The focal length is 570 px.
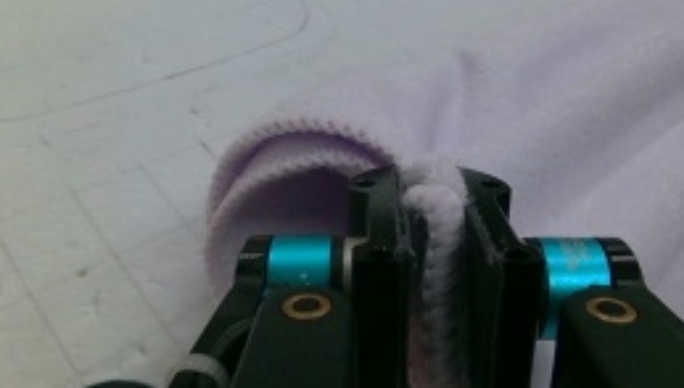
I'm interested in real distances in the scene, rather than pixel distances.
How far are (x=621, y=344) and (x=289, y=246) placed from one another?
4.6cm

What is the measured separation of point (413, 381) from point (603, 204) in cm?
11.6

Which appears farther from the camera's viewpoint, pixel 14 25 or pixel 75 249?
pixel 14 25

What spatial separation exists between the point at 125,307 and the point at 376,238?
0.080 meters

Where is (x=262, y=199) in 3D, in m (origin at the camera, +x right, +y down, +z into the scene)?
(-0.017, 0.001, 0.124)

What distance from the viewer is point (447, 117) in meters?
0.188

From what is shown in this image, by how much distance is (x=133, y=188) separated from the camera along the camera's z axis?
158 mm

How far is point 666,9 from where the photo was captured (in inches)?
10.34

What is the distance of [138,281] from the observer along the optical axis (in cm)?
14.0

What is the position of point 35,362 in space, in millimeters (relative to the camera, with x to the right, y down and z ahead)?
(-64, 36, 123)

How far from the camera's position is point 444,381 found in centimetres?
8.6

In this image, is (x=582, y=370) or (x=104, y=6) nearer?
(x=582, y=370)

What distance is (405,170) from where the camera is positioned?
0.348ft

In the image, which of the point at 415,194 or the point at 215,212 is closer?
the point at 415,194

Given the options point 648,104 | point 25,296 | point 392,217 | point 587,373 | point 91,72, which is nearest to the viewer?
point 587,373

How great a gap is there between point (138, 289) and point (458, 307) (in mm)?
84

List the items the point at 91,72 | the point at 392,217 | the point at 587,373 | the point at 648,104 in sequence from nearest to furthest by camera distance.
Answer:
the point at 587,373 → the point at 392,217 → the point at 91,72 → the point at 648,104

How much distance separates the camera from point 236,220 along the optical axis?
0.411 ft

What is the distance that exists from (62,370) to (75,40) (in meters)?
0.118

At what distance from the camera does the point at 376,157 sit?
0.113 meters

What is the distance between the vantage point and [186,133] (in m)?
0.176

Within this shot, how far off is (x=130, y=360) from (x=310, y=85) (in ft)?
0.369

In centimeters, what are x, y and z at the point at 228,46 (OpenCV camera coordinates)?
(-4.1, -5.4, 20.9)
